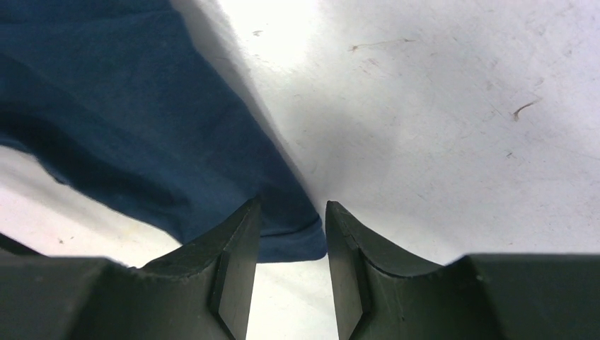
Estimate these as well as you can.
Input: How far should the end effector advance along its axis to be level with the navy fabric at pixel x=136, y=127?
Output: 16 millimeters
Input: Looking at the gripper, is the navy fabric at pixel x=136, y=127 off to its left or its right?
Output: left
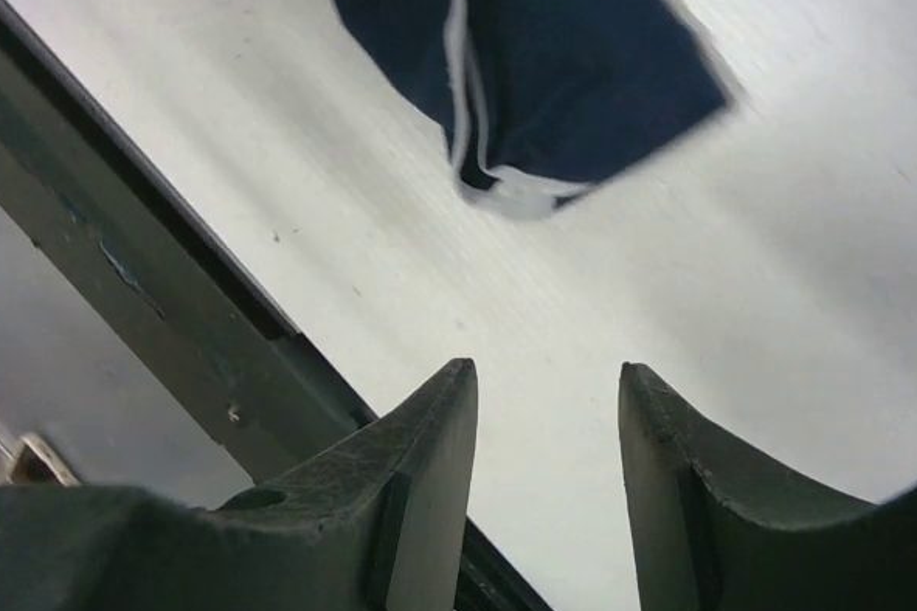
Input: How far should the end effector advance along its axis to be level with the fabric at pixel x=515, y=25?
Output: 109 millimeters
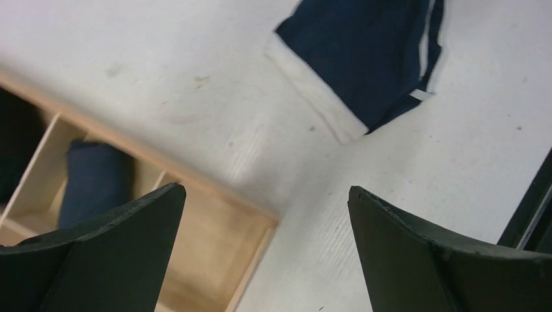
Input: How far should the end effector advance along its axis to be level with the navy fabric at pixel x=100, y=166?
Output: 73 millimeters
